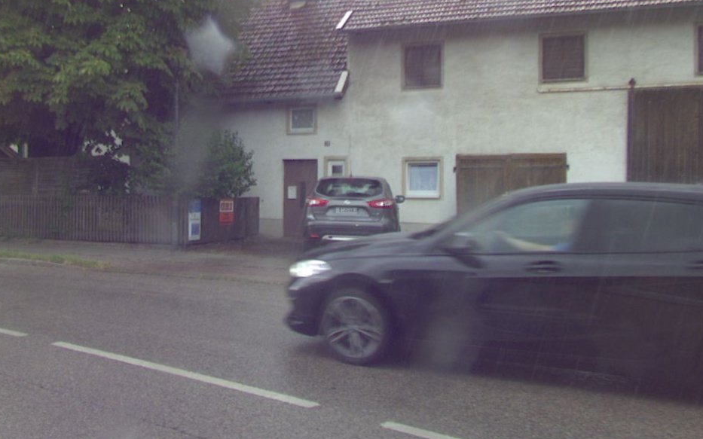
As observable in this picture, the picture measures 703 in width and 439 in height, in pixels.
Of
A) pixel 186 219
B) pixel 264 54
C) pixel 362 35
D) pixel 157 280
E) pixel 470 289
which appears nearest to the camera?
pixel 470 289

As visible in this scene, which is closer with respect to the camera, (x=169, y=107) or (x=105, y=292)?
(x=105, y=292)

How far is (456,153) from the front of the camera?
18.7 m

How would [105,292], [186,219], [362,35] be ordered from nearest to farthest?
[105,292] → [186,219] → [362,35]

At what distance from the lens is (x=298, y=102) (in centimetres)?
1952

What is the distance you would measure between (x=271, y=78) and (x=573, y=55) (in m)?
7.25

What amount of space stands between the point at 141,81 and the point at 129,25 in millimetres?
1813

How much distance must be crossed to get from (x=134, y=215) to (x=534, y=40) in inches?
393

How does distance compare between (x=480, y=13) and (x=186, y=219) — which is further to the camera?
(x=480, y=13)

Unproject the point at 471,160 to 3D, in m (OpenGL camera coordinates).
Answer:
(2.76, 1.37, -18.58)

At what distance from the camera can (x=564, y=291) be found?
546cm

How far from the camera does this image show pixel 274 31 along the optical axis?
2258 cm

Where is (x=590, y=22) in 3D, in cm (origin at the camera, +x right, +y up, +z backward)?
(525, 433, -1793)

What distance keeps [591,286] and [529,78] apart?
13.4 m

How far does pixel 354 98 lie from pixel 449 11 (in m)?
3.00

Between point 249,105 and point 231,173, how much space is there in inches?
186

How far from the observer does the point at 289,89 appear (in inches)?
755

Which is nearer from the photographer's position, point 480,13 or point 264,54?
point 480,13

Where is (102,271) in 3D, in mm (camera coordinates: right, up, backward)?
(-4193, -878, -12268)

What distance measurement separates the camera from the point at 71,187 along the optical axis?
1638 centimetres

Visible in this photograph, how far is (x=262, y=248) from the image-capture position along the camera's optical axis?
16992 mm

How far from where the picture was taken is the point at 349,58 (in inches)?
757

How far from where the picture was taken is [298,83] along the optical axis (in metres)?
19.5
